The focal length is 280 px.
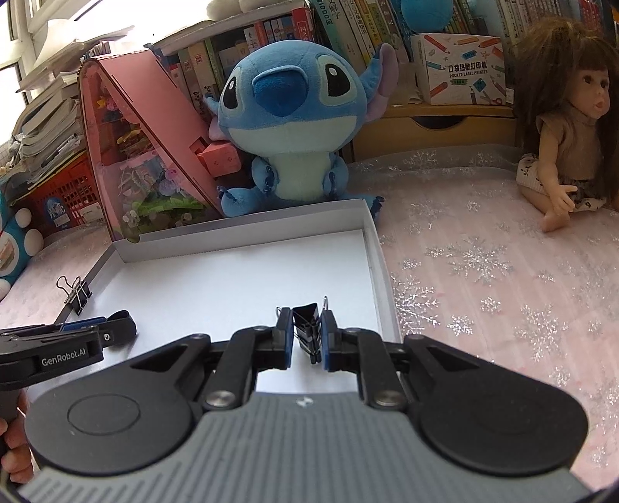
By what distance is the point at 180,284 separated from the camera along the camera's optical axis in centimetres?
26.0

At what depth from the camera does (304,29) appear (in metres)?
0.270

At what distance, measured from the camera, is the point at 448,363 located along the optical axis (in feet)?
0.231

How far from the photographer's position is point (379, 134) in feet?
1.081

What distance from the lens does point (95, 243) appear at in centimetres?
37.3

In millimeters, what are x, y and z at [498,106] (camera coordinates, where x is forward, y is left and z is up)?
(290, -259, 187)

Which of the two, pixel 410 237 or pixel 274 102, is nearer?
pixel 274 102

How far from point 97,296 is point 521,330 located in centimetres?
39.8

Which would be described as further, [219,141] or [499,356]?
[219,141]

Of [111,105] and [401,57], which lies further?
[401,57]

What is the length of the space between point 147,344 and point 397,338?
195mm

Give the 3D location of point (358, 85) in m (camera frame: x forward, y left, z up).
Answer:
(0.237, -0.049, 0.150)

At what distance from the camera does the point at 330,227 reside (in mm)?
269

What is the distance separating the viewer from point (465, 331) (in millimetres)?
165

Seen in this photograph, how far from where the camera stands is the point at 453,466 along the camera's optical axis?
0.034 m

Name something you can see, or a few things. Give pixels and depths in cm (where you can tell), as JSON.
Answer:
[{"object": "pink snowflake cloth", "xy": [503, 271], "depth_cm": 19.5}, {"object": "doll", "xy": [560, 128]}, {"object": "small black binder clip", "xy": [307, 330], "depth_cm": 14.3}]

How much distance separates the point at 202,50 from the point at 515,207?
0.437 meters

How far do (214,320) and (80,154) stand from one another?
0.361 m
